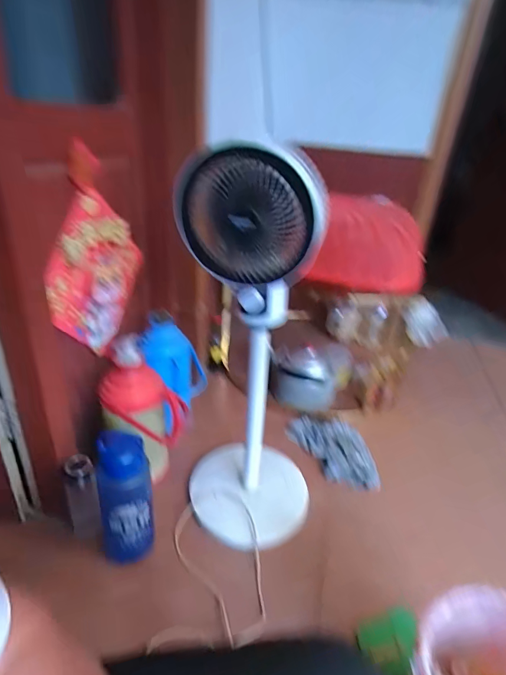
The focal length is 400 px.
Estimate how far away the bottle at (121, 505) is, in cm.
83.3
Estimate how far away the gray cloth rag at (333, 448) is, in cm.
122.2
